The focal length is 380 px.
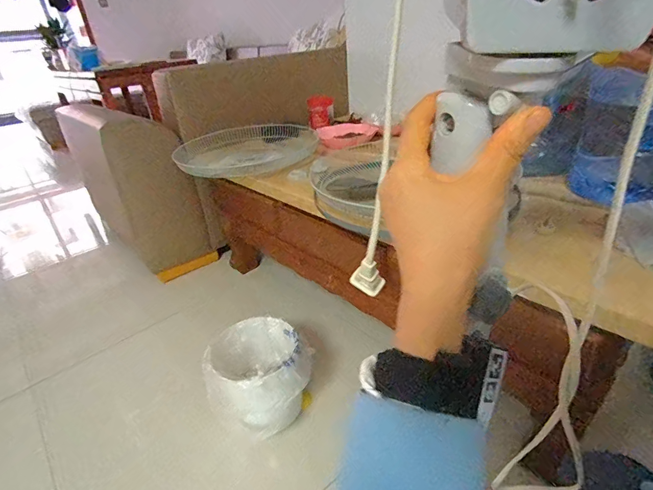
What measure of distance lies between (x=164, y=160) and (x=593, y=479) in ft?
4.880

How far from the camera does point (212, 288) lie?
1.633 m

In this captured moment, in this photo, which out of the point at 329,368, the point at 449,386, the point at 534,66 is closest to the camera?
the point at 534,66

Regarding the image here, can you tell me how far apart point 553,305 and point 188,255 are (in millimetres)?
1402

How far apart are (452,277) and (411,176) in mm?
63

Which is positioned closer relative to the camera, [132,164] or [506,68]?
[506,68]

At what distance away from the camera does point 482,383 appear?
0.237 meters

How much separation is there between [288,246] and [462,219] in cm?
99.7

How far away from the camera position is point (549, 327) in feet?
2.105

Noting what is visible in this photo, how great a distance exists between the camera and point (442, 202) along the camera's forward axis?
213 mm

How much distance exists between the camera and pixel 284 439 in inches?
36.24

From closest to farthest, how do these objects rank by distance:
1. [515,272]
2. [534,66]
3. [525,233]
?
[534,66]
[515,272]
[525,233]

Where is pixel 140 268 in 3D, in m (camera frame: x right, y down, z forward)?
(-0.791, 0.099, 1.634)

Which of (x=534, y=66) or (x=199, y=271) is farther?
(x=199, y=271)

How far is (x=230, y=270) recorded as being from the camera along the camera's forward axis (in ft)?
5.391

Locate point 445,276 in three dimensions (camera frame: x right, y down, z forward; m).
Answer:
(0.066, 0.017, 0.210)

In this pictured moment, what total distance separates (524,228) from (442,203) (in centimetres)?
56.9

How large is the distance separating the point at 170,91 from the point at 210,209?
0.453 metres

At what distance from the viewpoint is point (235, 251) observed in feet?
5.359

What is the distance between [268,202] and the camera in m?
1.131

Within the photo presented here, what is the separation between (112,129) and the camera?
4.286 feet

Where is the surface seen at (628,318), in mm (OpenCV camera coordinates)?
(389, 95, 492)
